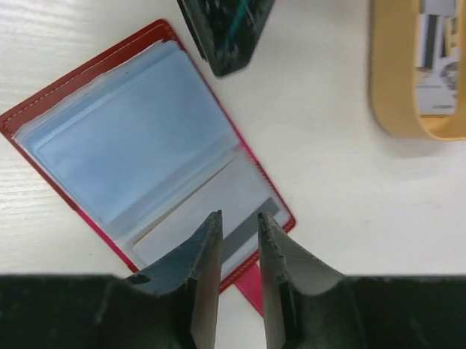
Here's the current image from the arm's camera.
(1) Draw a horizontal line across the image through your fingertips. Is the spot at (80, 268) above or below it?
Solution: below
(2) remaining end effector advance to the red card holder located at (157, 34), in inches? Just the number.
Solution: 3.8
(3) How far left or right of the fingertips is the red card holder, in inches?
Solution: left: 1.8
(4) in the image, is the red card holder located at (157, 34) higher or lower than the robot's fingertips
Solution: higher
